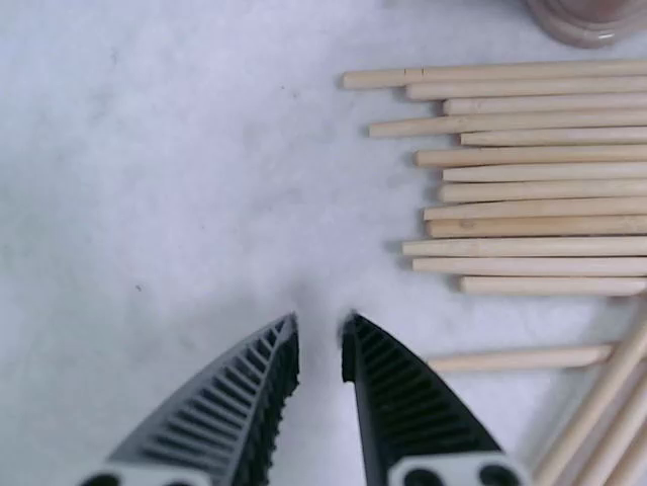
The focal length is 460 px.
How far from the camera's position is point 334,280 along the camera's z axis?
0.13 m

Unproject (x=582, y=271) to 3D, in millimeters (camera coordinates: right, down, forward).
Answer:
(74, 9, 127)

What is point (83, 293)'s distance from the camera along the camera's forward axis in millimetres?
138

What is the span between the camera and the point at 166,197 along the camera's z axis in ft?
0.46

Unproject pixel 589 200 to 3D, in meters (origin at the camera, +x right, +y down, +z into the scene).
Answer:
(0.077, -0.010, 0.128)

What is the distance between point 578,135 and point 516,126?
0.02m

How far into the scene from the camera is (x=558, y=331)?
0.13 meters

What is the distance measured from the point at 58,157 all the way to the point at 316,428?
113 mm

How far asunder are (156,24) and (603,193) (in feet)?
0.47

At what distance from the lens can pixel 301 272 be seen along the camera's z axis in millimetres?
135

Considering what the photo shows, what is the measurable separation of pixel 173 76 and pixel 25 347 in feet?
0.31

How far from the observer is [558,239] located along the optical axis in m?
0.13

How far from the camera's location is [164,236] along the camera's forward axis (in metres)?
0.14

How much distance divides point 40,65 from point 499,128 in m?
0.14

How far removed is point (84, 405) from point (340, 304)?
8.1 cm

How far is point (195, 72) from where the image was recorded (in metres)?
0.14

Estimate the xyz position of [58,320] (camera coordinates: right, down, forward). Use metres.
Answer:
(-0.076, 0.025, 0.138)

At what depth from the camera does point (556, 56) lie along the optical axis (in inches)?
5.36
